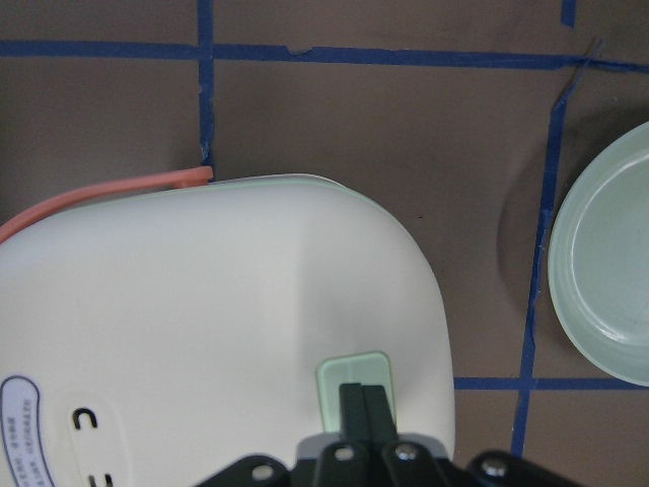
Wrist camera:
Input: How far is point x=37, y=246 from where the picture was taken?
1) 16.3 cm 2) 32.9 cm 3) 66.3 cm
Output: 1
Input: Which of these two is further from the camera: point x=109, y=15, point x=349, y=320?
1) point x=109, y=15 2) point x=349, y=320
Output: 1
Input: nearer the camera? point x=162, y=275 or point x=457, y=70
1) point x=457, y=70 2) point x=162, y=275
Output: 2
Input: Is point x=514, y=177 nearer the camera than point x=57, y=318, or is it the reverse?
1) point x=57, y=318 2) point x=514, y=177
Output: 1
